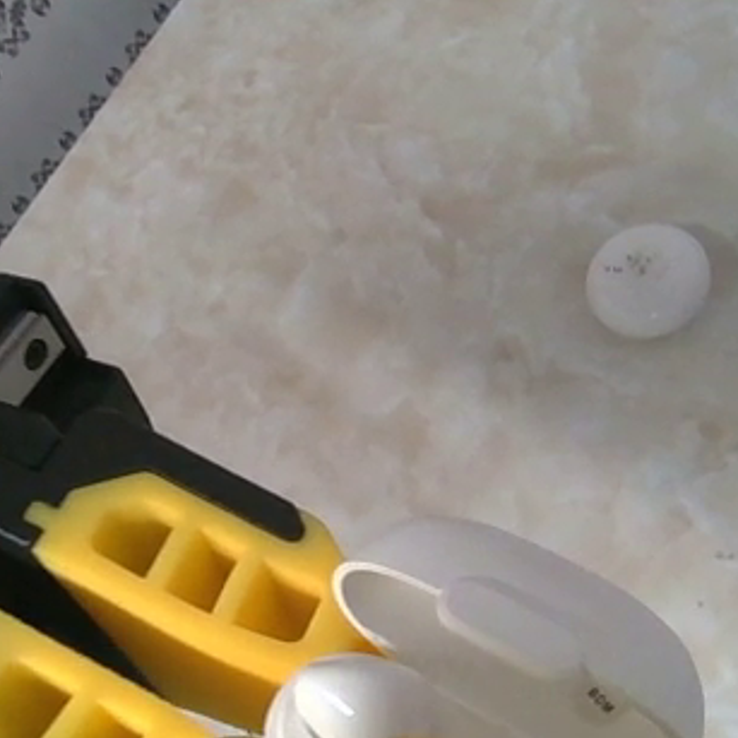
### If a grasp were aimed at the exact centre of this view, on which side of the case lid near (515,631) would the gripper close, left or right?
left

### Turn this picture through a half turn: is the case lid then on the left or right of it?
left

